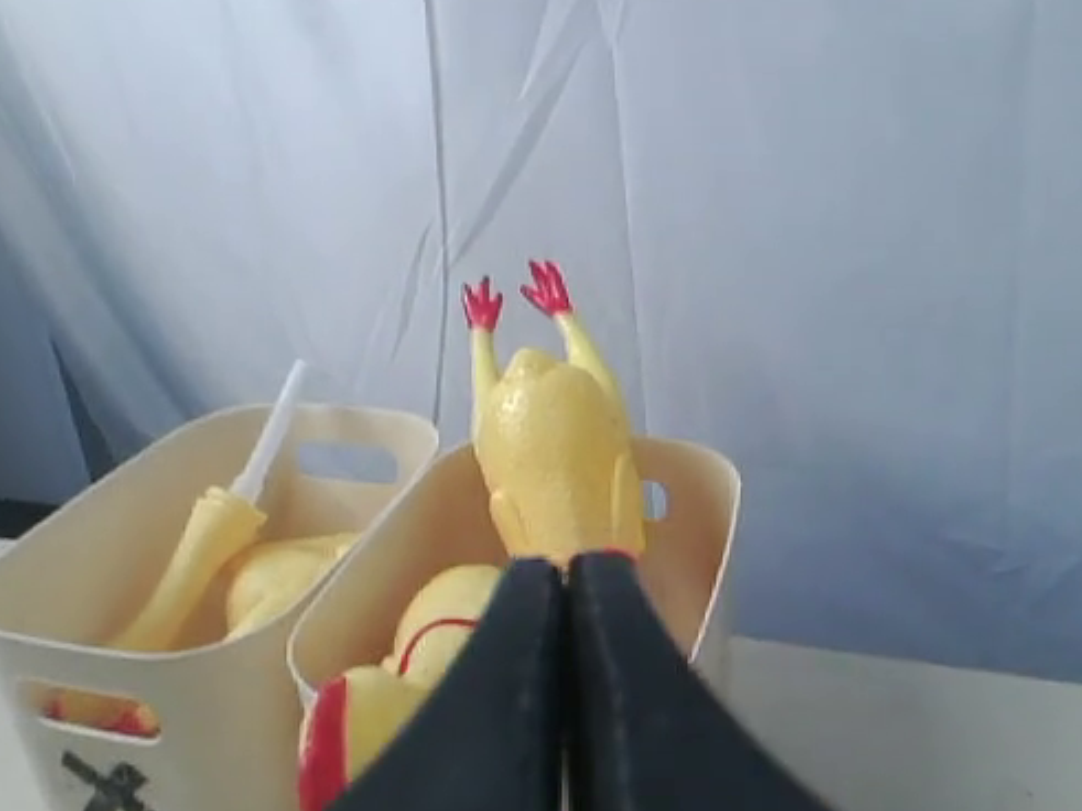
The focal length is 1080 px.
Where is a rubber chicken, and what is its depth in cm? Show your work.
Position in the image: (552, 433)
Endpoints: (472, 430), (622, 401)
Size in pixels = √((622 − 472)² + (430 − 401)²) = 153 px
Real size ≈ 8.4 cm
Depth = focal length × real size / size in pixels = 1080 × 8.4 / 153 = 59.3 cm
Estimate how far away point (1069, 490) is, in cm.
70.0
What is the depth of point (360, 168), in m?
0.810
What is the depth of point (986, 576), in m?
0.747
